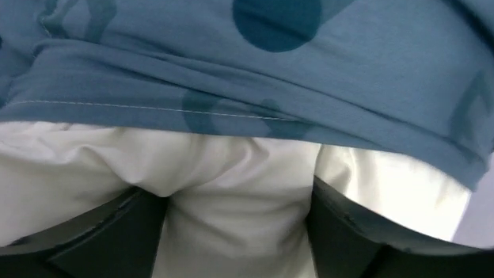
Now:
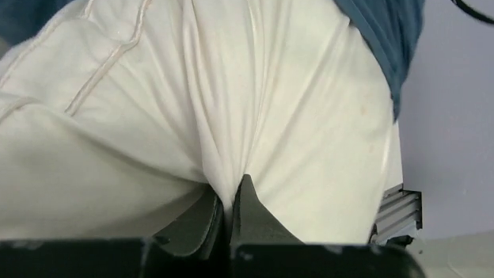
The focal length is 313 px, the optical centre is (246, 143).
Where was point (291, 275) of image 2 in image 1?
on the gripper
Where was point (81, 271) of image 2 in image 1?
on the gripper
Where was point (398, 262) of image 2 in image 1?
on the gripper
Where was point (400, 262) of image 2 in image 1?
on the gripper
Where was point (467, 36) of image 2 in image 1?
out of view
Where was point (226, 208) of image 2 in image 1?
on the gripper
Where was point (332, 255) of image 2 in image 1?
on the gripper
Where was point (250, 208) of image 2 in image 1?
on the gripper
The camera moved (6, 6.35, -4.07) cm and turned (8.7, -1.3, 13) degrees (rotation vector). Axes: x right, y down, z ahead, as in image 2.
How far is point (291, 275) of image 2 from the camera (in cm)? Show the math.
Same point in image 1: it moves with the camera, so can't triangulate
Depth ≈ 3.1 cm
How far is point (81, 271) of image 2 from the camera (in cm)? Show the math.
Same point in image 1: it moves with the camera, so can't triangulate
Depth ≈ 3.1 cm
